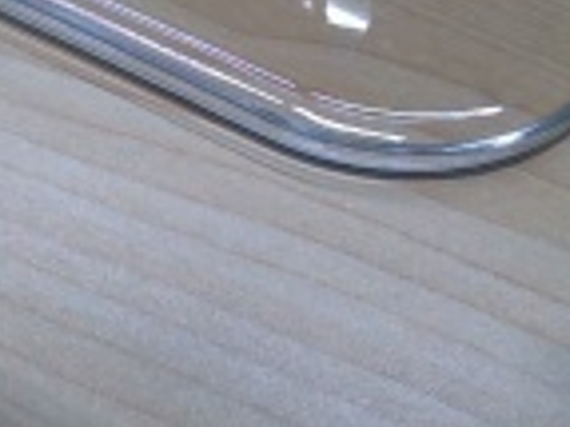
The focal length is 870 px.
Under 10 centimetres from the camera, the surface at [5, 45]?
No

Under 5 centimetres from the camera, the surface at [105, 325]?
No

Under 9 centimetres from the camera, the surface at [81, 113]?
No

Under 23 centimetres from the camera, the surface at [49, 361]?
Yes

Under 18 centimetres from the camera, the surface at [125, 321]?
Yes

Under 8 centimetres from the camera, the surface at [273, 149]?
No

